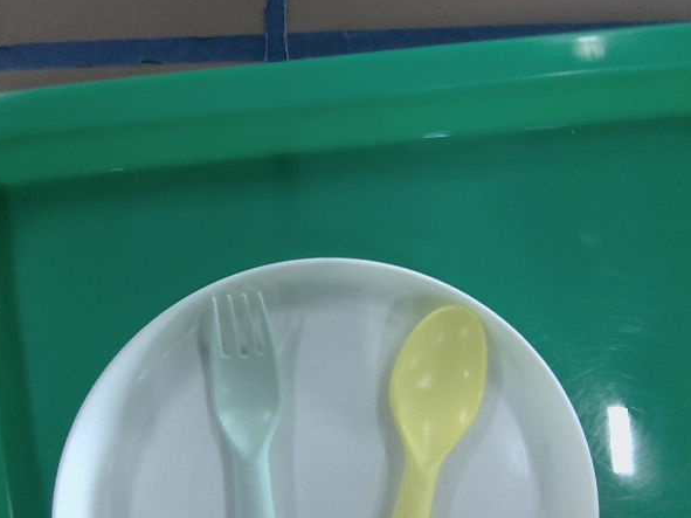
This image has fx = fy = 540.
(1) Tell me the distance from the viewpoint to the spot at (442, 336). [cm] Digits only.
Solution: 19.2
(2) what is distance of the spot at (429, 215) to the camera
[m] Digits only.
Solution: 0.205
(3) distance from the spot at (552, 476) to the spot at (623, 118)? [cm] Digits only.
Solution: 13.5
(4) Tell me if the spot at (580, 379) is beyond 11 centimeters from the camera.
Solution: yes
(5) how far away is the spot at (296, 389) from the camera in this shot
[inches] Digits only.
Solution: 7.9
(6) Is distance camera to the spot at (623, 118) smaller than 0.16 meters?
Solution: no
